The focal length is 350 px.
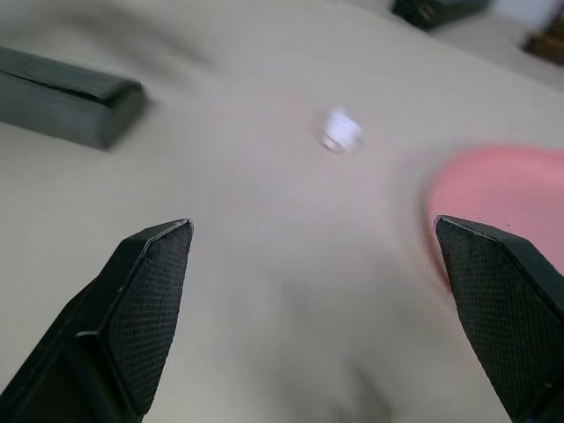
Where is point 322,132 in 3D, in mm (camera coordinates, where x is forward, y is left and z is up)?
(298, -38, 66)

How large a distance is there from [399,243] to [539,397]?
17.5cm

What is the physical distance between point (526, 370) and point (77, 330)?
3.16 inches

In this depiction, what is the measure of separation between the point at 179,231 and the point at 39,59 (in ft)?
0.84

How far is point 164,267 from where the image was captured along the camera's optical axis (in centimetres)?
8.0

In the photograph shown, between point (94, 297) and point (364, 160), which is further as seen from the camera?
point (364, 160)

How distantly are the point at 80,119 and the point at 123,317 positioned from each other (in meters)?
0.22

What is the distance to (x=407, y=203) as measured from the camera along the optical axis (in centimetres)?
25.5

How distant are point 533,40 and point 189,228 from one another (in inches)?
22.13

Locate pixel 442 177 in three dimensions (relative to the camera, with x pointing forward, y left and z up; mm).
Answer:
(254, -121, 24)

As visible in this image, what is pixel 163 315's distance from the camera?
77mm

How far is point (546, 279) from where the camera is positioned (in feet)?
0.21

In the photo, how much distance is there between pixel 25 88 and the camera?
240mm

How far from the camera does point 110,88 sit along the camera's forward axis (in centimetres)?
25.3

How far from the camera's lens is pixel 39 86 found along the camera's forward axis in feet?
0.79

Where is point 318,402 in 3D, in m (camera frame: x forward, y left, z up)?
(0.165, -0.020, -0.092)

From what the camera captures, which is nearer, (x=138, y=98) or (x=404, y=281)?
(x=404, y=281)

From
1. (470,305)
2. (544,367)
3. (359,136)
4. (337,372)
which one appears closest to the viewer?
(544,367)

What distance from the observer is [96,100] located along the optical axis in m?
0.24

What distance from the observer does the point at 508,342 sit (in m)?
0.07

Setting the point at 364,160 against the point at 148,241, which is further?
the point at 364,160

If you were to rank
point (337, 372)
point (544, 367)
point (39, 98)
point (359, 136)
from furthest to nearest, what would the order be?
point (359, 136) → point (39, 98) → point (337, 372) → point (544, 367)

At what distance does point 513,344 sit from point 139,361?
7.3 cm
